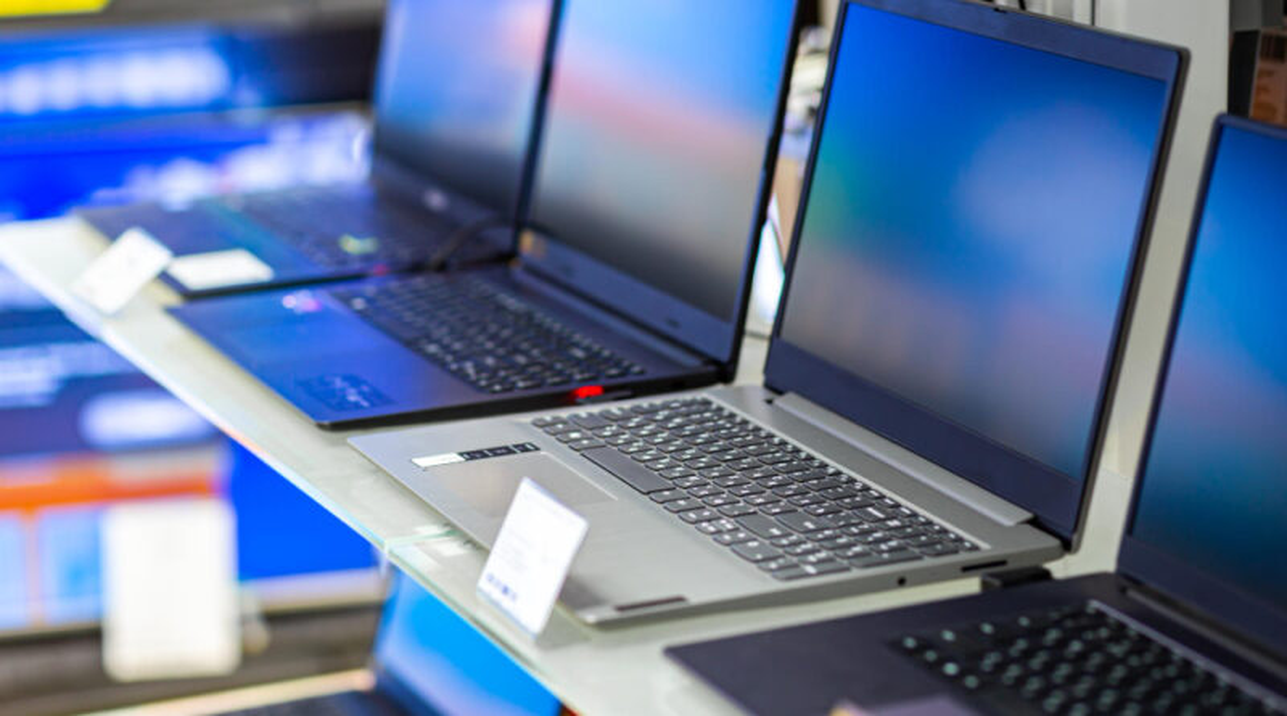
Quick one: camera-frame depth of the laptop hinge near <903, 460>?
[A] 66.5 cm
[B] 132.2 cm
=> B
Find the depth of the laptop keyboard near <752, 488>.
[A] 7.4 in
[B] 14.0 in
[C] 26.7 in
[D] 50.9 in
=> D
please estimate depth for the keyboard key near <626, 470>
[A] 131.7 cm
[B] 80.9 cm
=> A
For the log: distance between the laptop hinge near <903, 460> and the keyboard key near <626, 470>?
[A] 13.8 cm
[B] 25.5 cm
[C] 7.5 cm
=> A
